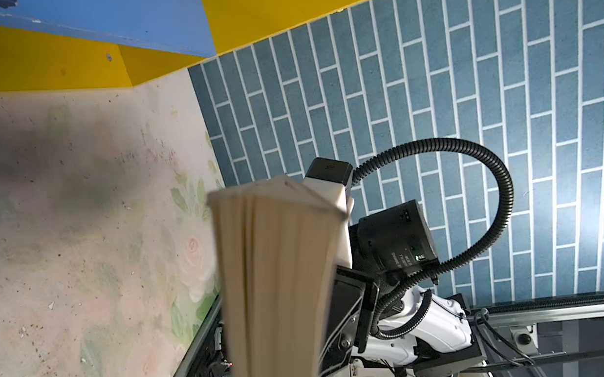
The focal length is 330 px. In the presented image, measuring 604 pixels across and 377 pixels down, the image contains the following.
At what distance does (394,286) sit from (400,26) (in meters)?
0.53

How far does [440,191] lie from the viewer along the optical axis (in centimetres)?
75.5

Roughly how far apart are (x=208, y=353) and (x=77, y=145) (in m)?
0.34

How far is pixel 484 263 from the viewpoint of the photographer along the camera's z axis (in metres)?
0.80

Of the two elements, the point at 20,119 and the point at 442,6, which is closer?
the point at 20,119

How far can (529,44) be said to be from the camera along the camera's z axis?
2.143 feet

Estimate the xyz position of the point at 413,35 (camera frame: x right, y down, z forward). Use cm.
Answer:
(20.6, -26.8, 66.7)

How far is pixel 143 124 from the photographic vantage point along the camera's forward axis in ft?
1.55

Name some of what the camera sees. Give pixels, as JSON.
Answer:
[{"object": "tilted book", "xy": [280, 317]}]

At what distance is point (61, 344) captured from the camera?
0.28 metres

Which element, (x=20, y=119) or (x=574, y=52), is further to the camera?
(x=574, y=52)

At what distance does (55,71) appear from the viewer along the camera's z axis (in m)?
0.33

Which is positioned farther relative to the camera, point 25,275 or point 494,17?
point 494,17

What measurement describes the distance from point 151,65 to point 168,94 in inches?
5.02

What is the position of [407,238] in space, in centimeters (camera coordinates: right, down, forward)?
(9.1, 4.2, 29.7)

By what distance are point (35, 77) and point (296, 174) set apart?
53.8 cm

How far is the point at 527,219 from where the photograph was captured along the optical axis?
753 millimetres

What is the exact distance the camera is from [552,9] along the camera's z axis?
63.5 cm
